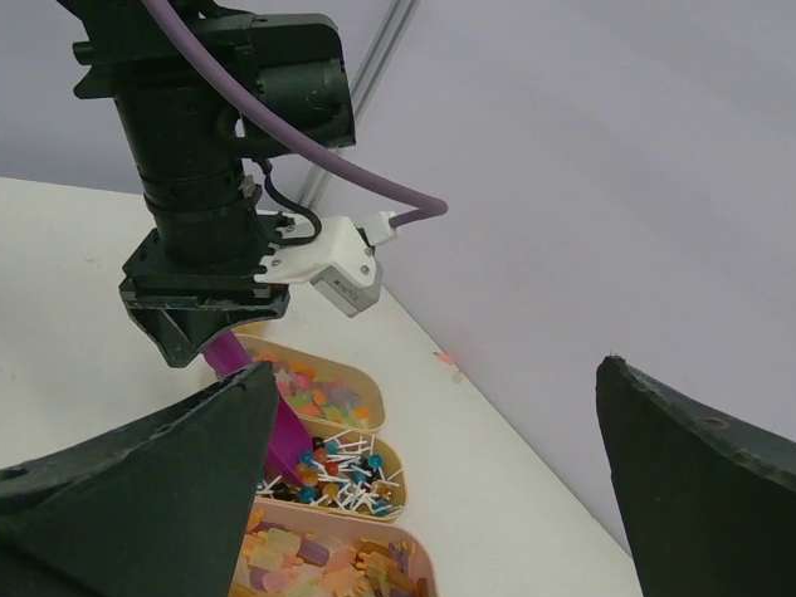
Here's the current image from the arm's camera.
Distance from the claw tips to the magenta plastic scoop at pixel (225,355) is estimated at 30 cm.
